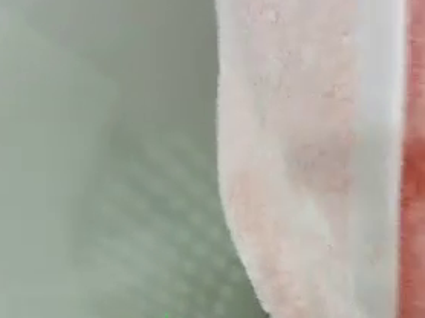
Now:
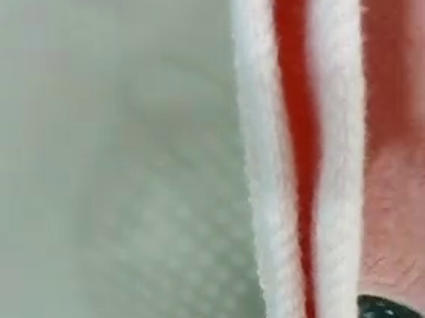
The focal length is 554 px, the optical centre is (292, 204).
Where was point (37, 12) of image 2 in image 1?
[30, 16]
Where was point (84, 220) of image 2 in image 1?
[79, 217]
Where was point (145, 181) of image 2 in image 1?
[137, 176]
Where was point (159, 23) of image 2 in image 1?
[147, 24]
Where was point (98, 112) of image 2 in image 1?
[90, 110]
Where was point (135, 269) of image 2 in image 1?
[129, 264]
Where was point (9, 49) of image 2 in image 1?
[4, 52]
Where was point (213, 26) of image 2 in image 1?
[198, 26]
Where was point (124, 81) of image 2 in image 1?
[115, 80]
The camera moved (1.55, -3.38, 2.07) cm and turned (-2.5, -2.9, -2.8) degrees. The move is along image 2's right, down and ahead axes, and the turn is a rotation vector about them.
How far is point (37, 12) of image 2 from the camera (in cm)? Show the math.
Same point in image 1: (30, 16)
Lens distortion: too large to triangulate
Estimated depth ≈ 41.8 cm
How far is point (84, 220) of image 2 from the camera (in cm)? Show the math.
Same point in image 1: (79, 217)
Lens distortion: too large to triangulate
Estimated depth ≈ 48.6 cm
